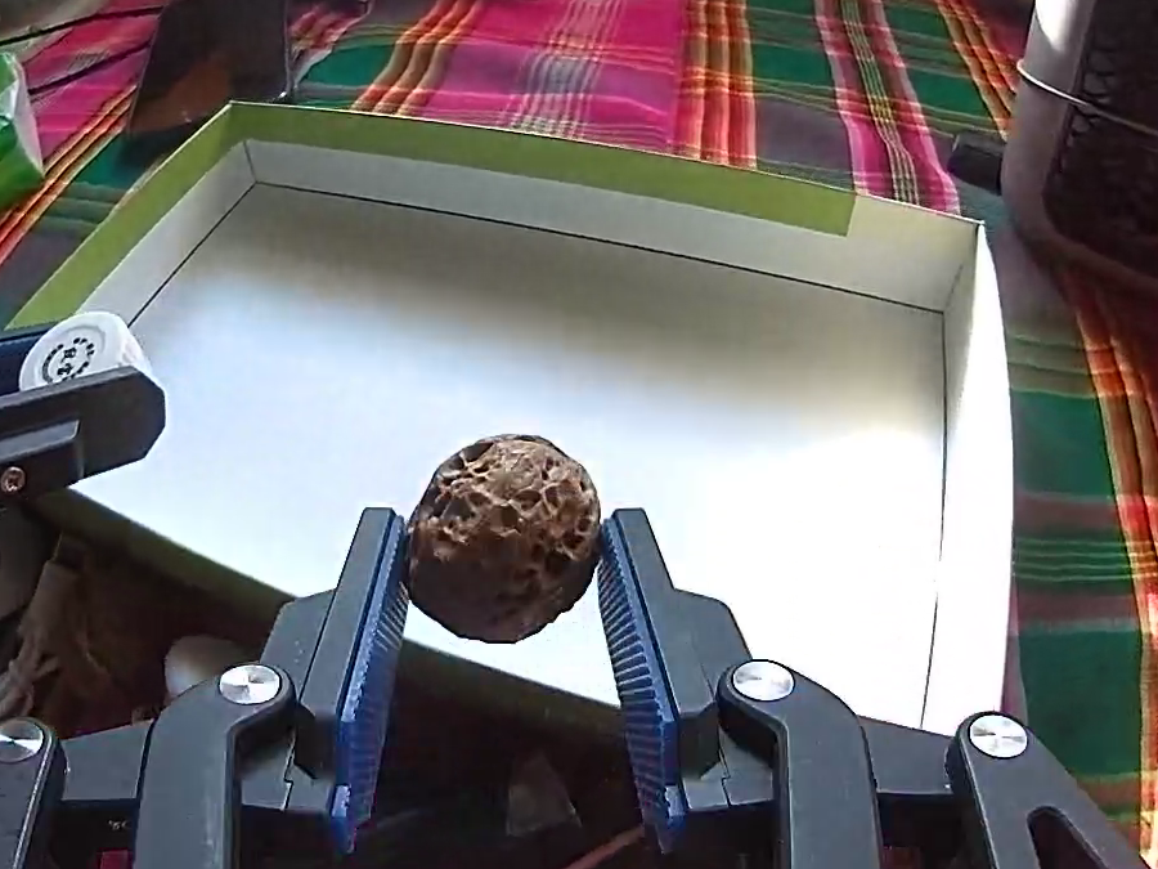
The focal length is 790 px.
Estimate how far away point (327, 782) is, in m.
0.070
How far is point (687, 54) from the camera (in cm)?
33.0
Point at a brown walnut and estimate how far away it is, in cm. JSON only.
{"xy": [505, 555], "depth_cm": 10.5}
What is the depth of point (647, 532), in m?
0.110
